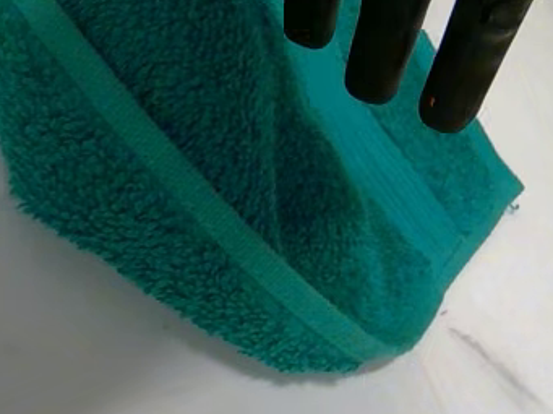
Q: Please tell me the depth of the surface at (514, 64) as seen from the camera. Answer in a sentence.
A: Along the camera's viewing axis, the surface at (514, 64) is 15.8 inches out.
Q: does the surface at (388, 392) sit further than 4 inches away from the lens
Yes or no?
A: Yes.
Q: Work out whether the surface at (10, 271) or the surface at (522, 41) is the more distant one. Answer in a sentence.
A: Looking at the surface at (10, 271) and the surface at (522, 41), the one further back is the surface at (522, 41).
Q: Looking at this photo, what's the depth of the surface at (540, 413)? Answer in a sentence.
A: The camera depth at the surface at (540, 413) is 8.9 inches.
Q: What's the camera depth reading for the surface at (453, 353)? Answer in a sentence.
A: The surface at (453, 353) lies at roughly 8.4 inches from the camera.
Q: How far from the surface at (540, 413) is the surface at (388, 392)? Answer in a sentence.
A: The surface at (388, 392) and the surface at (540, 413) are 2.9 inches apart.
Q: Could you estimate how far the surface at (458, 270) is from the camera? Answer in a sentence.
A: The camera sees the surface at (458, 270) at a depth of 9.2 inches.
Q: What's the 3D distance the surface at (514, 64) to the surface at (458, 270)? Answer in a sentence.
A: The direct distance between the surface at (514, 64) and the surface at (458, 270) works out to 8.4 inches.
